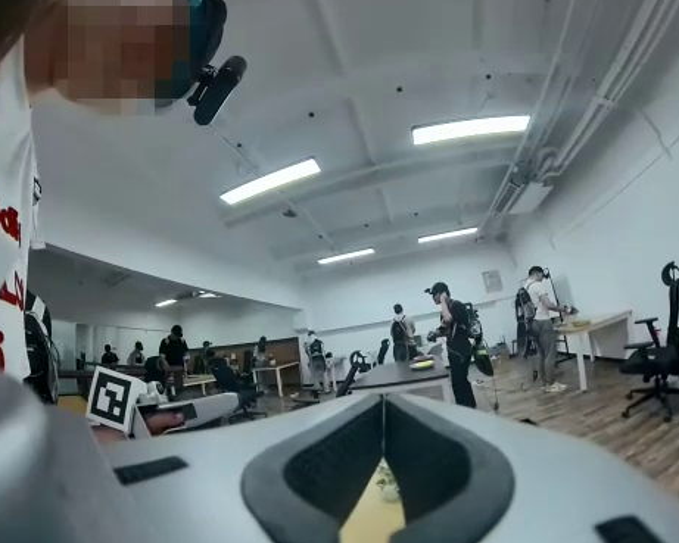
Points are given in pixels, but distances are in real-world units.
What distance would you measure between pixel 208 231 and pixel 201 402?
4.104m

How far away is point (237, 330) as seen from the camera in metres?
5.924

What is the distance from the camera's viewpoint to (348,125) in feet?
8.438

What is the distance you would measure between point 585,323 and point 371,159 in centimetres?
351.1

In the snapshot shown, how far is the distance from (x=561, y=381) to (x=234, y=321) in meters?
7.113

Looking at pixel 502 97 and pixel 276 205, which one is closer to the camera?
pixel 502 97

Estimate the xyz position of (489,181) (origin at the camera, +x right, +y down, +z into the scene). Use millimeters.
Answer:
(2608, -1673, 3285)

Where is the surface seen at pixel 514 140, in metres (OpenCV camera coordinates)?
(2.380, -1.944, 2.322)

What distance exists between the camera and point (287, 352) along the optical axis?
5627 mm

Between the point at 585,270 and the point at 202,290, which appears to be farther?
the point at 202,290

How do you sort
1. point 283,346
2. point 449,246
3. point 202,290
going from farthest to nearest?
point 283,346
point 449,246
point 202,290

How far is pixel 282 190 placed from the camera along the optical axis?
3487 millimetres

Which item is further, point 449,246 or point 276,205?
point 449,246

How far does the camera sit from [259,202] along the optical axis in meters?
3.675

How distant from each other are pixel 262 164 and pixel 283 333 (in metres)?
3.961

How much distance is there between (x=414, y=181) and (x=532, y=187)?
186.6 centimetres

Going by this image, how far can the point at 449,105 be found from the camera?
7.193 ft

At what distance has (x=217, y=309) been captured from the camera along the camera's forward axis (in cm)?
622.4

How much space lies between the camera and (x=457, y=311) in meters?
1.996

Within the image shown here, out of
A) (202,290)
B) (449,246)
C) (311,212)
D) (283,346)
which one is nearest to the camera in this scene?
(202,290)

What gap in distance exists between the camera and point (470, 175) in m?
3.208

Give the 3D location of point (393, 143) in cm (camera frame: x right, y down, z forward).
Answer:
(69.6, -179.4, 281.9)

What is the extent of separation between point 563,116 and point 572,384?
350.5cm
